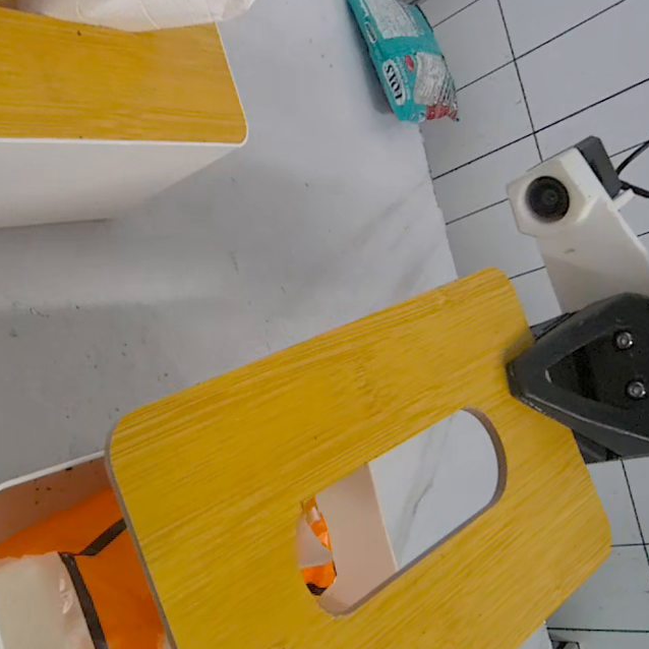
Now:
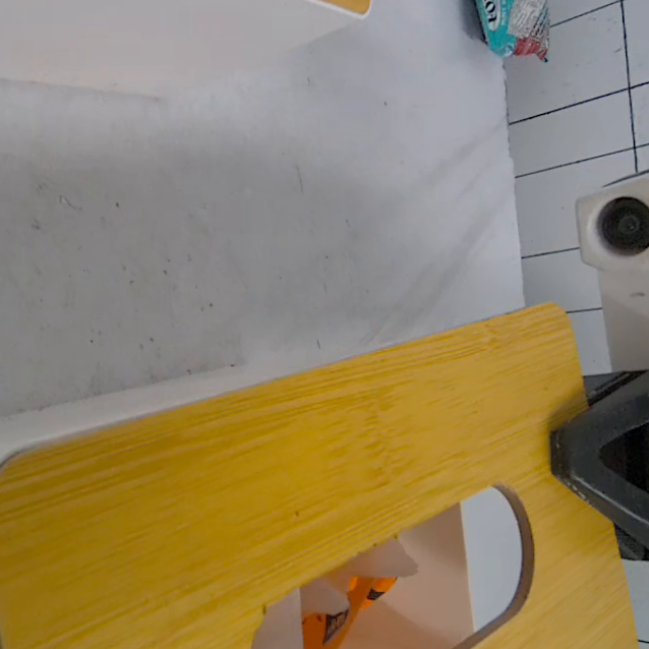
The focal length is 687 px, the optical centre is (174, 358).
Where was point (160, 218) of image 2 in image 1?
[115, 312]
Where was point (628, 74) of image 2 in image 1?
[531, 121]
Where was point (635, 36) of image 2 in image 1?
[531, 88]
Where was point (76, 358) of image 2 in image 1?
[57, 432]
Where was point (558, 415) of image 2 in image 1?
moved
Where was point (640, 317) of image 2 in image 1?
moved
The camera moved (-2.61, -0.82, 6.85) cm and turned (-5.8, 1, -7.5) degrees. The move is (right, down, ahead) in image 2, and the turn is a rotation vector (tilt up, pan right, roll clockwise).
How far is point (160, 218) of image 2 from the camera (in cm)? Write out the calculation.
In image 1: (115, 312)
Lens distortion: small, but non-square pixels can throw off triangulation
Depth by eye ~ 29.8 cm
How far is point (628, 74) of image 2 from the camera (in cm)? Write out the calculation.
In image 1: (531, 121)
Lens distortion: small, but non-square pixels can throw off triangulation
Depth by eye ~ 65.2 cm
